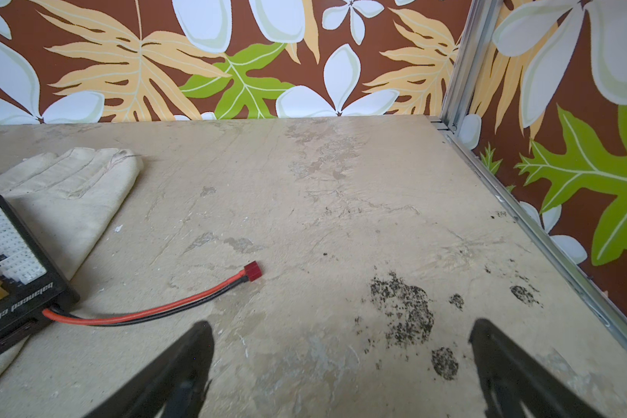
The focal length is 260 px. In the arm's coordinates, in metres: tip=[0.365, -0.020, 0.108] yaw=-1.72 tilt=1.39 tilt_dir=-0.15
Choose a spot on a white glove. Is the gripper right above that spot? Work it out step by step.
White glove: pixel (72, 181)
Where the gripper would land: below the picture
Offset right in the picture ~ -0.280 m
Offset up in the picture ~ 0.181 m
Picture right, in the arm's axes = (cos(yaw), sin(yaw)) = (cos(-1.72), sin(-1.72)) = (-0.149, -0.989)
Picture up, in the arm's axes = (-sin(yaw), cos(yaw)) = (0.989, -0.149)
Move = offset right * picture right + offset up * picture up = -0.280 * (-0.149, -0.989) + 0.181 * (0.989, -0.149) = (0.221, 0.250) m
Goal = tip + move = (0.365, -0.020) + (0.221, 0.250) = (0.586, 0.230) m
Length of the move = sqrt(0.221**2 + 0.250**2) = 0.334 m
Lined up (within 0.02 m)? 0.334 >= 0.02, so no
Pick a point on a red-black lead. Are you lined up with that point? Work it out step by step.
Red-black lead: pixel (152, 312)
Where the gripper would land: below the picture
Offset right in the picture ~ -0.132 m
Offset up in the picture ~ 0.056 m
Picture right, in the arm's axes = (cos(yaw), sin(yaw)) = (cos(-1.72), sin(-1.72)) = (-0.149, -0.989)
Picture up, in the arm's axes = (-sin(yaw), cos(yaw)) = (0.989, -0.149)
Move = offset right * picture right + offset up * picture up = -0.132 * (-0.149, -0.989) + 0.056 * (0.989, -0.149) = (0.075, 0.122) m
Goal = tip + move = (0.365, -0.020) + (0.075, 0.122) = (0.440, 0.102) m
Length of the move = sqrt(0.075**2 + 0.122**2) = 0.143 m
Lined up (within 0.02 m)? 0.143 >= 0.02, so no
